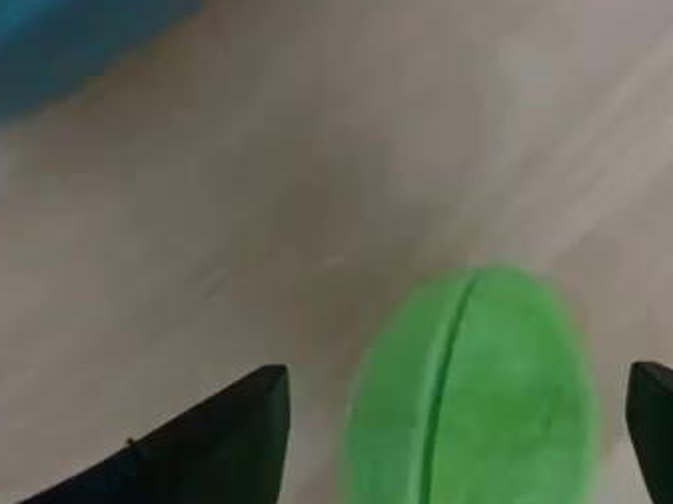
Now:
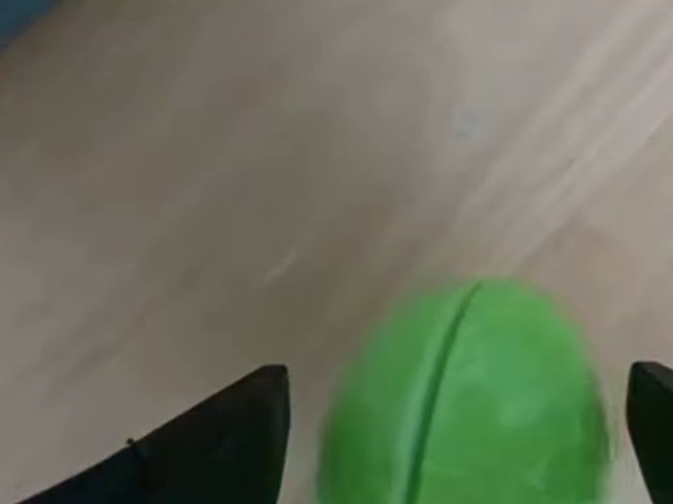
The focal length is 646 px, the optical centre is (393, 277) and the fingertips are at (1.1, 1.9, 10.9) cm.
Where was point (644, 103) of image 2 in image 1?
[661, 134]
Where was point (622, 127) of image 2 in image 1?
[641, 153]
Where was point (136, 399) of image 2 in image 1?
[201, 365]
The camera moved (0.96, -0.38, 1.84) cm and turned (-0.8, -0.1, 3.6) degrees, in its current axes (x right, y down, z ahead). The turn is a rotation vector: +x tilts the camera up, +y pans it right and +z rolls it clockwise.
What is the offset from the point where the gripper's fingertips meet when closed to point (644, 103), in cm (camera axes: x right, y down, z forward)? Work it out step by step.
In image 1: (661, 134)
Lens distortion: small, but the parallax is too slight for a reliable depth
Depth by eye ~ 12.4 cm
Right of the camera = (x - centre x) * depth / focal length = (644 - 393) * 12.4 / 646 = 4.8 cm
Down from the camera = (y - centre y) * depth / focal length = (103 - 277) * 12.4 / 646 = -3.3 cm
Offset = (right, down, depth) - fingertips = (4.8, -3.3, 12.4) - (1.1, 1.9, 10.9) = (3.7, -5.2, 1.5) cm
Is that point where the fingertips would close? no
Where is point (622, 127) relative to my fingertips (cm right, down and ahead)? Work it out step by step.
In image 1: (641, 153)
Lens distortion: small, but the parallax is too slight for a reliable depth
Depth by eye ~ 12.4 cm
Right of the camera = (x - centre x) * depth / focal length = (622 - 393) * 12.4 / 646 = 4.4 cm
Down from the camera = (y - centre y) * depth / focal length = (127 - 277) * 12.4 / 646 = -2.9 cm
Offset = (right, down, depth) - fingertips = (4.4, -2.9, 12.4) - (1.1, 1.9, 10.9) = (3.3, -4.8, 1.5) cm
Is that point where the fingertips would close? no
